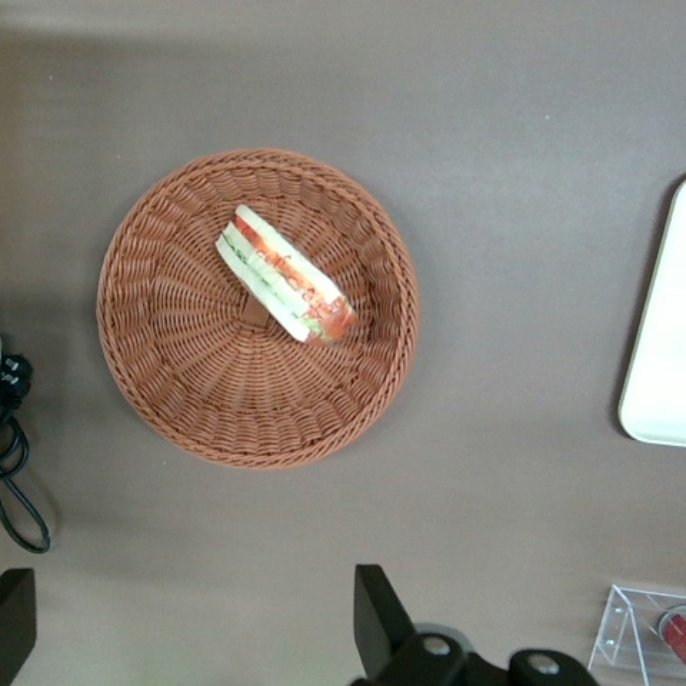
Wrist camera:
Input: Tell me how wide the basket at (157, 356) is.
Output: About 29.6 cm, judging by the image.
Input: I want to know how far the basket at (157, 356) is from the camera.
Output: I'd estimate 56.0 cm.
